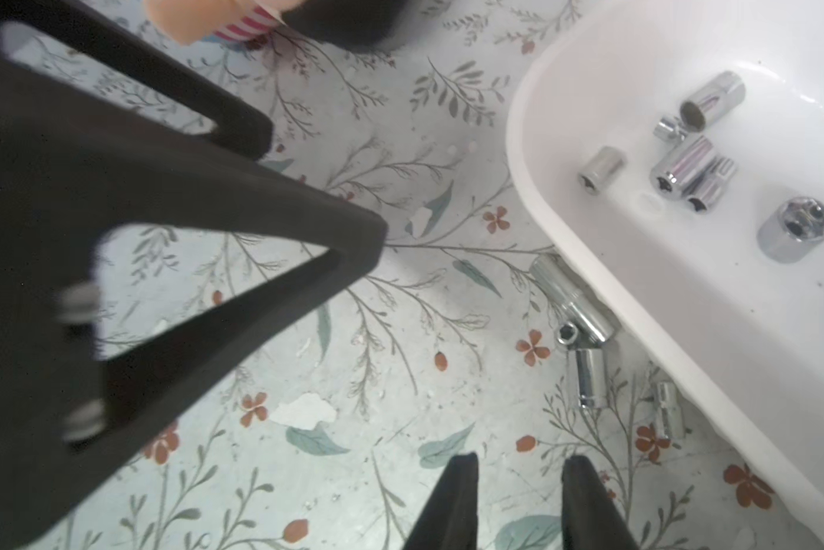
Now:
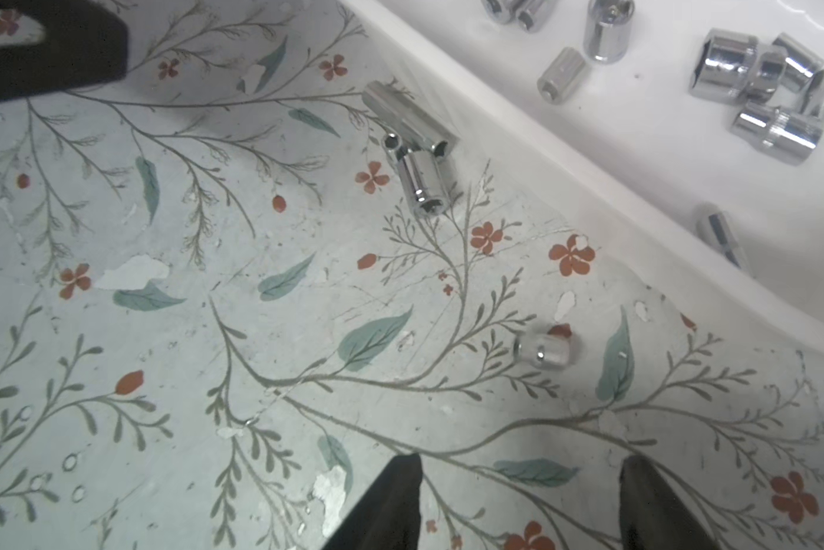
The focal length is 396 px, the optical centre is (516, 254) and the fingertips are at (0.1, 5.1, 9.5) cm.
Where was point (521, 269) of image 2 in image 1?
[691, 487]
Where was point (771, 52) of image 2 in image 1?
out of view
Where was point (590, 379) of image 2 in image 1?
out of view
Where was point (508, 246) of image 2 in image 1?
[677, 456]
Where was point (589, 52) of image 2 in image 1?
[762, 244]
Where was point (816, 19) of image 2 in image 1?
out of view
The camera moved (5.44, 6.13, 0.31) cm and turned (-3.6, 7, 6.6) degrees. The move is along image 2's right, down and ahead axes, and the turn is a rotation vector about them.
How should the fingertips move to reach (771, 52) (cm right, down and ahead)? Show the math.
Match in image 1: out of view, so can't triangulate
Depth by eye ≈ 15.4 cm
Right of the camera ≈ 10.0 cm
Down from the camera ≈ -7.3 cm
Offset = (right, down, depth) - fingertips = (10.0, -7.3, 15.4) - (0.1, 5.1, 9.5) = (9.9, -12.4, 5.9) cm
Would the fingertips close on that exact spot? no
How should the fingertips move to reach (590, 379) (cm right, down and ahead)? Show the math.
Match in image 1: out of view, so can't triangulate
Depth by eye ≈ 14.8 cm
Right of the camera ≈ 2.8 cm
Down from the camera ≈ 4.4 cm
Offset = (right, down, depth) - fingertips = (2.8, 4.4, 14.8) - (0.1, 5.1, 9.5) = (2.7, -0.7, 5.3) cm
Would the fingertips close on that exact spot? no
